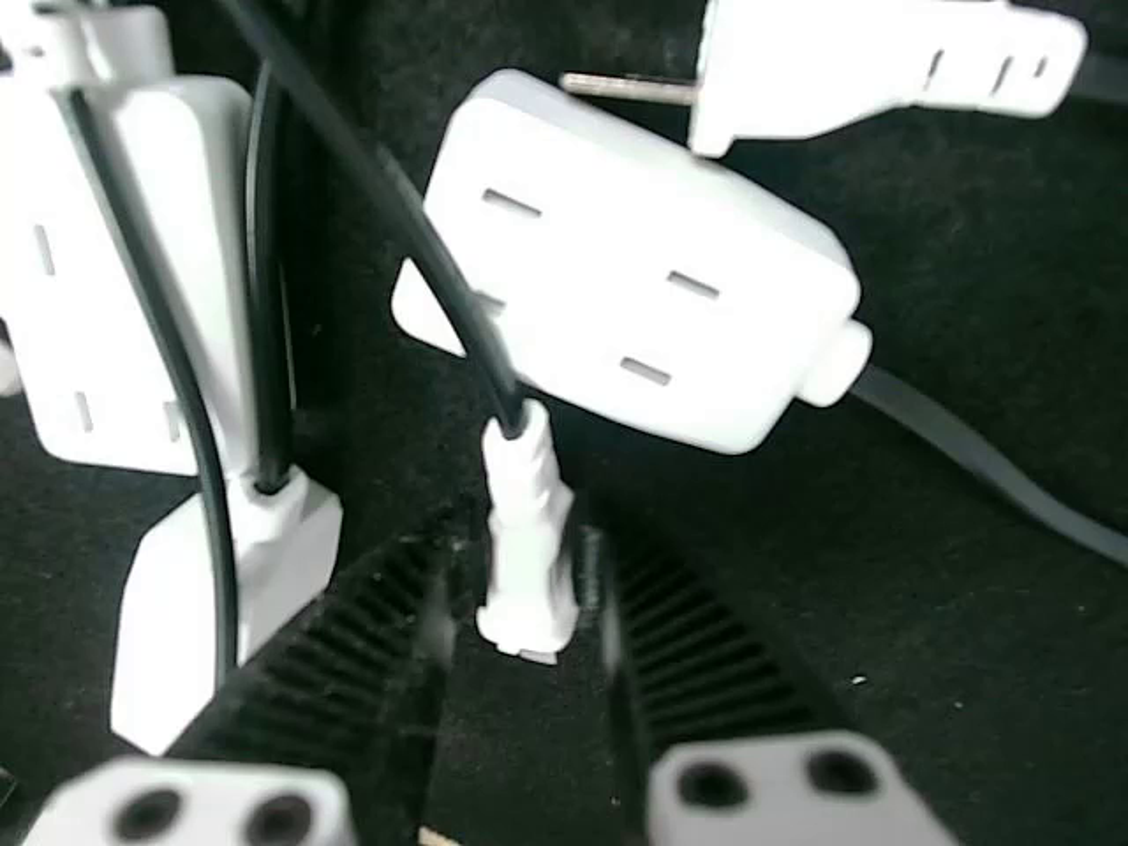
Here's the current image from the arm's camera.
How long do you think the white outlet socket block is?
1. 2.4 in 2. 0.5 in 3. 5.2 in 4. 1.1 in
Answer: 1.
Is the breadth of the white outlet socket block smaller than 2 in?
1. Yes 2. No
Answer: 1.
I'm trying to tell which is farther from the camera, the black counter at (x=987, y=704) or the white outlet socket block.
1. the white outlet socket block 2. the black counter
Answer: 2.
